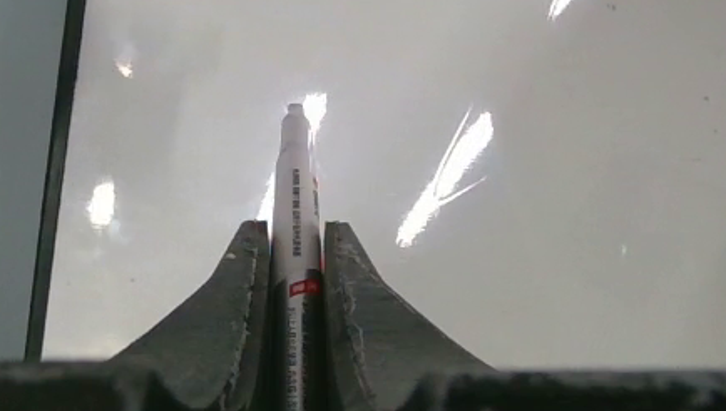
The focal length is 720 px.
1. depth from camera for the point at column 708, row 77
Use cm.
Around 32.7 cm.
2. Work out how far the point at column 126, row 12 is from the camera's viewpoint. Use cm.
The camera is 24.6 cm from the point at column 126, row 12.
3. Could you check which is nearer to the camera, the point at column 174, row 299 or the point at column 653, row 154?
The point at column 174, row 299 is closer to the camera.
